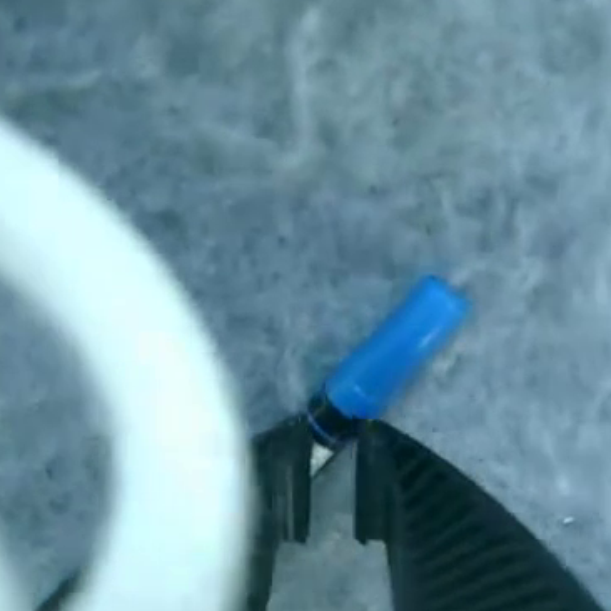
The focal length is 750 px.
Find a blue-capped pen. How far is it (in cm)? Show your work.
Location: (393, 344)
Opposite edges: (313, 439), (456, 289)
Size in the image = √((456 − 313)² + (439 − 289)²) = 207 px
True size ≈ 3.5 cm
Distance from the camera = focal length × true size ÷ size in the image = 750 × 3.5 ÷ 207 = 12.7 cm
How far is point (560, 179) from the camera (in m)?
0.111
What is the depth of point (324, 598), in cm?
13.5
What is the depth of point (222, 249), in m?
0.122
